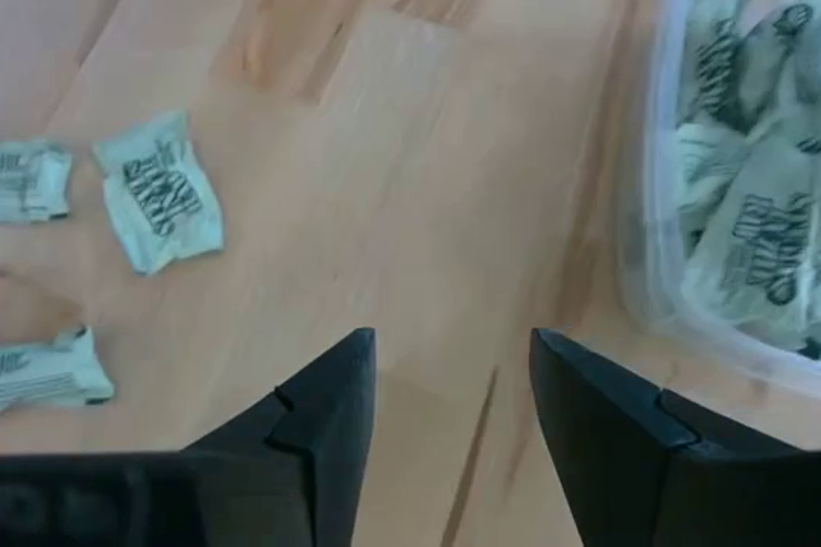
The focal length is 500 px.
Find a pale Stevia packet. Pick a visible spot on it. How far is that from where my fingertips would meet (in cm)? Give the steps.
Where the fingertips would meet: pixel (463, 356), depth ~ 10.9 cm
Pale Stevia packet: pixel (161, 199), depth ~ 16.2 cm
Forward = object depth - fingertip depth = 16.2 - 10.9 = 5.3 cm
Right of the fingertips ~ -9.4 cm
Down from the fingertips ~ -4.2 cm
Total distance = sqrt(forward**2 + right**2 + down**2) = sqrt(5.3**2 + (-9.4)**2 + (-4.2)**2) = 11.6 cm
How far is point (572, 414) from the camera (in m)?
0.083
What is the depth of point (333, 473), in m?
0.073
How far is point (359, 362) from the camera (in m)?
0.088
